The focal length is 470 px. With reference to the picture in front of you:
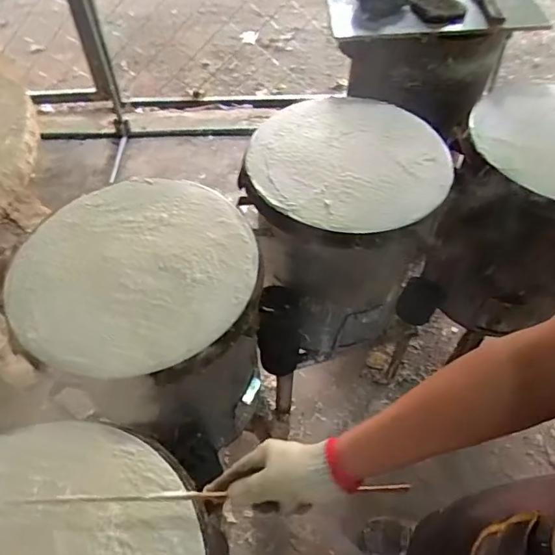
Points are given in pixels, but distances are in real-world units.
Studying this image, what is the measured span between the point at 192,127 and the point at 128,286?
180.1cm

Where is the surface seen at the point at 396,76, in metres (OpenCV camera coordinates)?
(0.290, -0.491, 1.159)

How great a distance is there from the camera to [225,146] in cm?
230.0

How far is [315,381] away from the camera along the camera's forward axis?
1543mm

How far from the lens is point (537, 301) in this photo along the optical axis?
1.141 meters

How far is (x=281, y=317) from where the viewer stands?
102.0 cm

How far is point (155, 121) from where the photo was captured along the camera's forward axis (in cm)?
238.9

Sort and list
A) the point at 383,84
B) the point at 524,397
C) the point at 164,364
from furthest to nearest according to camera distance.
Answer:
the point at 383,84 > the point at 164,364 > the point at 524,397

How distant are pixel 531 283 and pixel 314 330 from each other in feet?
1.700

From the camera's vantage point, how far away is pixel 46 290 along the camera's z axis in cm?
73.2

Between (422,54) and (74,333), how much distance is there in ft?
3.198

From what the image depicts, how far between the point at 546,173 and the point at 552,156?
0.179 feet

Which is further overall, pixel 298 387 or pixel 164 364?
pixel 298 387

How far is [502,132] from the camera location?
39.51 inches

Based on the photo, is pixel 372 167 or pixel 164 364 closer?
pixel 164 364

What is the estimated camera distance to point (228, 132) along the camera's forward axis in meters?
2.374

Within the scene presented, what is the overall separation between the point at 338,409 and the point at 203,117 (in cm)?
167.7

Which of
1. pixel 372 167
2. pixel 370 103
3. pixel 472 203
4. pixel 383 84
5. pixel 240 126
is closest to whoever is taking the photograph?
pixel 472 203

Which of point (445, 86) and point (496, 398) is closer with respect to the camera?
point (496, 398)

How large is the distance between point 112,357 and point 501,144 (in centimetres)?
84.5

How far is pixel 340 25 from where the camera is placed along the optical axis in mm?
1106

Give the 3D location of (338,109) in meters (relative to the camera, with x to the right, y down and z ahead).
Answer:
(0.131, -0.362, 1.023)

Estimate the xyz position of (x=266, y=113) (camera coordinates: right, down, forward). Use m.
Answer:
(-0.061, -0.873, 2.525)
